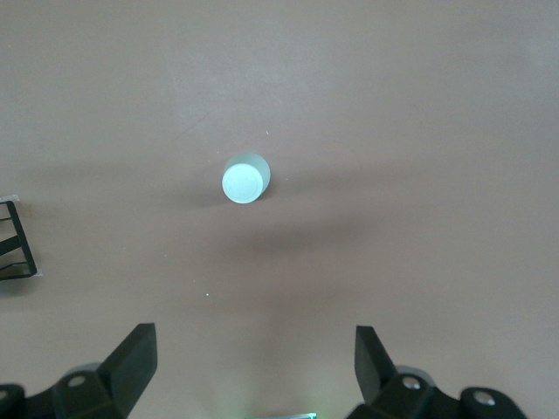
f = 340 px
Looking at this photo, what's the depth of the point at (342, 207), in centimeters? 56.4 cm, roughly.
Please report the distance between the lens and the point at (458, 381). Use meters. Close to 0.659 m.
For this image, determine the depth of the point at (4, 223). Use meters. The point at (4, 223) sits about 0.551 m away.
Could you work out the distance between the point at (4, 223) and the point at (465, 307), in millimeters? 814 mm or so.
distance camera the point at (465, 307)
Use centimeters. It's roughly 61.8 cm from the lens.
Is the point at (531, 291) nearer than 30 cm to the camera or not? no
